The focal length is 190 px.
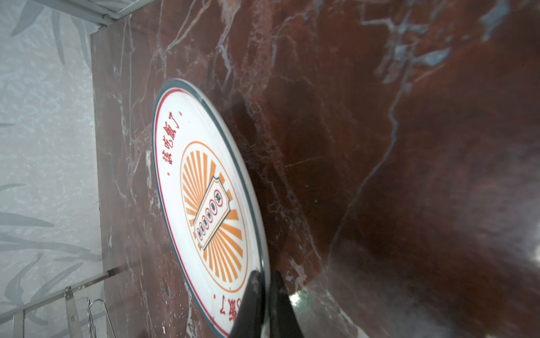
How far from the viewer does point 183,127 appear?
0.497ft

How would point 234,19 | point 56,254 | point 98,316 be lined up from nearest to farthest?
point 234,19 → point 56,254 → point 98,316

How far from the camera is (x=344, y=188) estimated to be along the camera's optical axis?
0.10m

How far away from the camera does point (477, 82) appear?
2.60 inches

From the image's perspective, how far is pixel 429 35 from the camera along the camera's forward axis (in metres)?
0.07

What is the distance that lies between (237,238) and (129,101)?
28.8 cm

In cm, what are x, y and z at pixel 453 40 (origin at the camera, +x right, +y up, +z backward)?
(6.9, 4.4, -6.9)

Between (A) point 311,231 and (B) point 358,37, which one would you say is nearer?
(B) point 358,37

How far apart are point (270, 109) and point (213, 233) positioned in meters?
0.10

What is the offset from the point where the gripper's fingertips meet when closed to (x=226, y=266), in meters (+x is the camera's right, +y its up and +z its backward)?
(-0.026, -0.016, -0.048)

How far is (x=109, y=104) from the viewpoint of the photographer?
0.36 meters

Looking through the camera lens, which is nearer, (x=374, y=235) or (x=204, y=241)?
(x=374, y=235)

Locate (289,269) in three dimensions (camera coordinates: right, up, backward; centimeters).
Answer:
(1.7, -6.0, -12.4)

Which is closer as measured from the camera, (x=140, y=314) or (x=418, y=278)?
(x=418, y=278)

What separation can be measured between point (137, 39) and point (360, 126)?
30.4 cm

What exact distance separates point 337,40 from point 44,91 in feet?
2.02

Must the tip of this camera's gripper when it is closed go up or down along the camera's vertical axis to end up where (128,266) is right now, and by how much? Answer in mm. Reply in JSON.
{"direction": "down", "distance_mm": 130}

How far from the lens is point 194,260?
0.19 m

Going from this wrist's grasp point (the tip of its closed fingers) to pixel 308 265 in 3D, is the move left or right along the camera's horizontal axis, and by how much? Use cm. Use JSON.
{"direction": "right", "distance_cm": 2.9}

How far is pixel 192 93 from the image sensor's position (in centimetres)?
10.7

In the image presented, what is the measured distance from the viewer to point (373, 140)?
0.09m

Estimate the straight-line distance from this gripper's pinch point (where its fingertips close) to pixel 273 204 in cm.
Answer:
4.5

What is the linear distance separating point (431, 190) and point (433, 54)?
49 mm

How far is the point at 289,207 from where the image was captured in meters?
0.12

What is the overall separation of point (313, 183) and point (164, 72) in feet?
0.68

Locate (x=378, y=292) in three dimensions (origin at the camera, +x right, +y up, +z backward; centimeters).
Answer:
(5.6, -5.5, -9.2)

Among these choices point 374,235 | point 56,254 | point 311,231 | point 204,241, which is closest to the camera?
point 374,235
